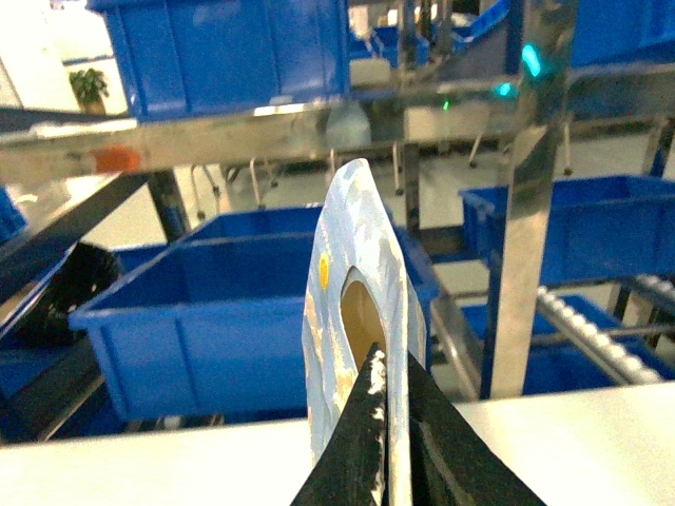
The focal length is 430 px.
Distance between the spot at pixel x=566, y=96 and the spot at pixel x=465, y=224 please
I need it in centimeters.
86.6 cm
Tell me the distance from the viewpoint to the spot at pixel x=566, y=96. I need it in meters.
0.326 m
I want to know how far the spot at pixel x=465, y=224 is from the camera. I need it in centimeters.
117.7 cm
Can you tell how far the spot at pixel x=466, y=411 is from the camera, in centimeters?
47.8 cm
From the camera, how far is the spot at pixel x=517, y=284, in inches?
16.3 in
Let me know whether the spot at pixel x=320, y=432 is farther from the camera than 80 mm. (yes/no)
yes
